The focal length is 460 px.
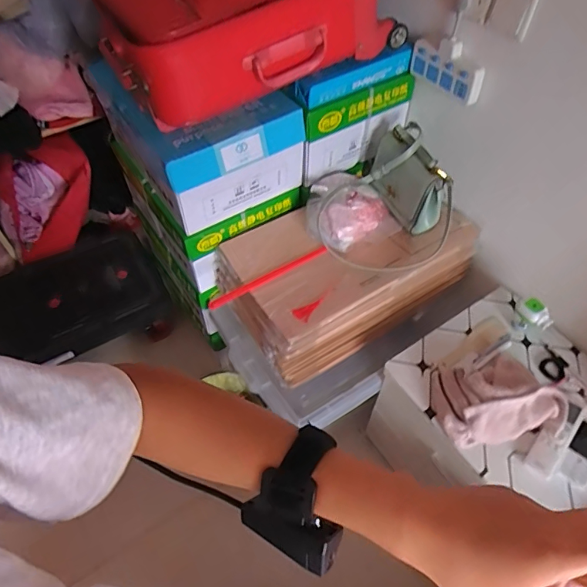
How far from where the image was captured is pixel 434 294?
117.7cm

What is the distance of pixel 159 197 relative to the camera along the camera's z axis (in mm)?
1117

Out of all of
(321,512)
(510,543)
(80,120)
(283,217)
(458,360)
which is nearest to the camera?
(510,543)

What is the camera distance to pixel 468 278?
117.8cm

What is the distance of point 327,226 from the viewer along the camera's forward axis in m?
1.026

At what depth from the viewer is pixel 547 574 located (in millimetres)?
251

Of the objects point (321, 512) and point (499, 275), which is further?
point (499, 275)

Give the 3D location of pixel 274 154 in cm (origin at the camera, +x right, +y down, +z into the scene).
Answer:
(-4.0, -29.2, 97.2)

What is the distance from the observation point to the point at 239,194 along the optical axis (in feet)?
3.326

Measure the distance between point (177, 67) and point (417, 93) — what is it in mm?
559

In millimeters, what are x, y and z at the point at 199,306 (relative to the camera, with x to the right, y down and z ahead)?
(-254, 36, 1254)

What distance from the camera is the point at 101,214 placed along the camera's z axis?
1.705m

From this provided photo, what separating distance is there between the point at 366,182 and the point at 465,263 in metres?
0.317

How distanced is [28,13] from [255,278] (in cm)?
82.6

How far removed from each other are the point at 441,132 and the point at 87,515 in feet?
3.966

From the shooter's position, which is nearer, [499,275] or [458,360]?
[458,360]

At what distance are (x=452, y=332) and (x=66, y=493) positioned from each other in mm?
922

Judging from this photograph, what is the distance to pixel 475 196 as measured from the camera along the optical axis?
109.6cm

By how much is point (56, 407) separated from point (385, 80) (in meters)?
0.980

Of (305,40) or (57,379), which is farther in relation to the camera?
(305,40)

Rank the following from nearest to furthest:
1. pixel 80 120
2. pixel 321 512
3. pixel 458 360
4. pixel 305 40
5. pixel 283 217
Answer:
pixel 321 512
pixel 305 40
pixel 458 360
pixel 283 217
pixel 80 120

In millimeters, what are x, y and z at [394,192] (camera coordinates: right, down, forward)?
(240, -240, 1094)

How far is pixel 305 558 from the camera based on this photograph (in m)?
0.318
